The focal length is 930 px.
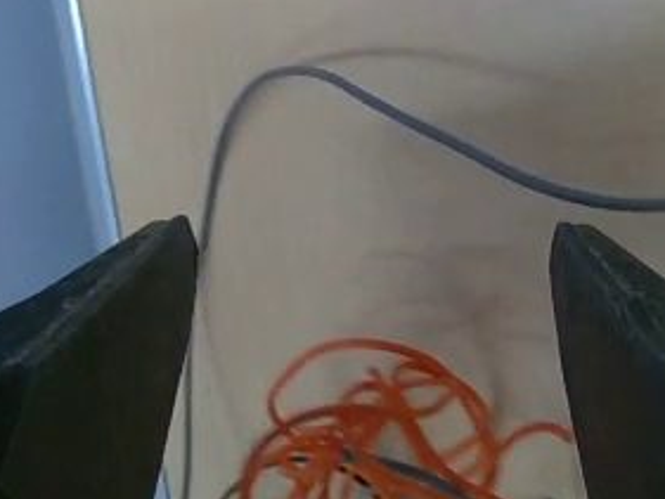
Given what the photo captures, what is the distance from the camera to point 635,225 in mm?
163

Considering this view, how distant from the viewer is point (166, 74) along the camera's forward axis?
0.223 metres

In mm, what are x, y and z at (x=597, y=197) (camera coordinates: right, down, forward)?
(48, -9, 166)

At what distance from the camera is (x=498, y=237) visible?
0.181m

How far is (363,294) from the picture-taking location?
20.7 cm

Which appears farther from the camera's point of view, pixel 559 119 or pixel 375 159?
pixel 375 159

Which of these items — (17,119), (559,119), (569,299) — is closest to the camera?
(569,299)

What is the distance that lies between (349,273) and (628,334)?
0.110 m

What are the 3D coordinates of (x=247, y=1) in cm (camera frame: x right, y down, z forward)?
(-1.9, -5.4, 20.0)

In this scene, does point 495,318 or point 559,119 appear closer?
point 559,119

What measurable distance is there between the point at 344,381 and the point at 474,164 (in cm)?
6.6

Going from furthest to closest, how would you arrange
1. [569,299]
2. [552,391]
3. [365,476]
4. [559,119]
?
[365,476]
[552,391]
[559,119]
[569,299]

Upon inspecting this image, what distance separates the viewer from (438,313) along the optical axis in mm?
196

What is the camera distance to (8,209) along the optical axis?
0.282 m

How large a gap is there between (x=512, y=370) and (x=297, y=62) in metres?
0.078

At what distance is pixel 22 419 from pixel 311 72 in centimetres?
11.9

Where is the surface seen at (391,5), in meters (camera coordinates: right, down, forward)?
(0.012, -0.048, 0.179)

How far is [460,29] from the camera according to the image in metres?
0.171

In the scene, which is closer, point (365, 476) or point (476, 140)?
point (476, 140)

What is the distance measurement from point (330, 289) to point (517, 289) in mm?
47

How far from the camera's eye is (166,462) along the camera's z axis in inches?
10.68

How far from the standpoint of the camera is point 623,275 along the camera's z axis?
0.375 ft

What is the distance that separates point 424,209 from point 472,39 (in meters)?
0.037
